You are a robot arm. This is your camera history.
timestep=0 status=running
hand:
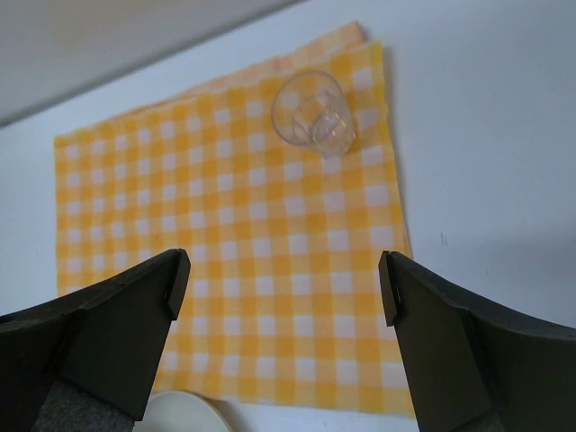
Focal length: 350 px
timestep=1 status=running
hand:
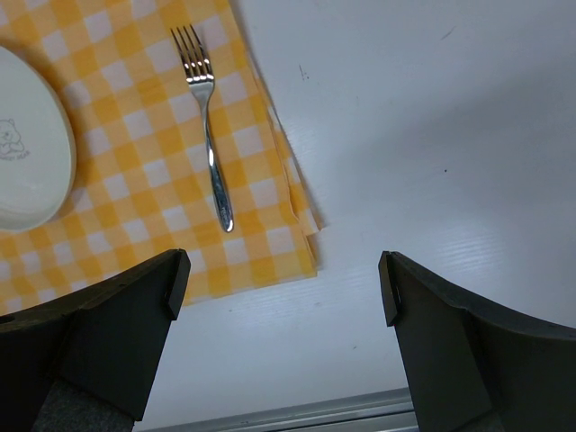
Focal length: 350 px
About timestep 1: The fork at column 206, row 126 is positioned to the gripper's left.
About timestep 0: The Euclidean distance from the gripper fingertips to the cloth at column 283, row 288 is 31.1 centimetres.
